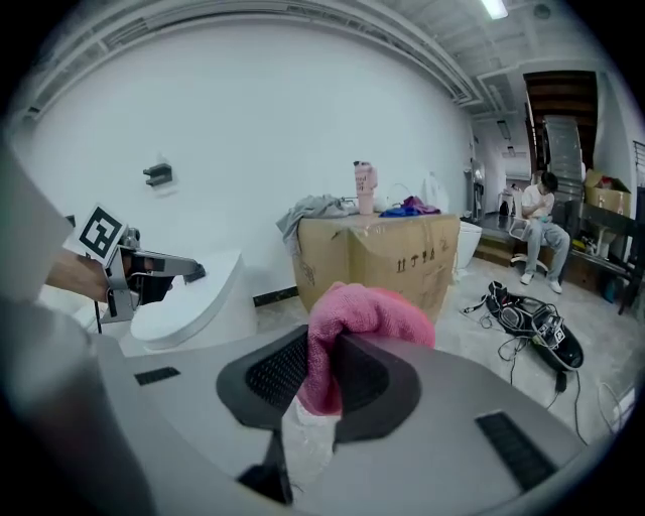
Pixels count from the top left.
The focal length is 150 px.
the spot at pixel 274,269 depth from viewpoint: 1089 millimetres
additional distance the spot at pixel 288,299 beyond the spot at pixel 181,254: 385 millimetres
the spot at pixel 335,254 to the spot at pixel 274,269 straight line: 800 millimetres
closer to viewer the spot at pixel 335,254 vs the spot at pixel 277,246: The spot at pixel 335,254
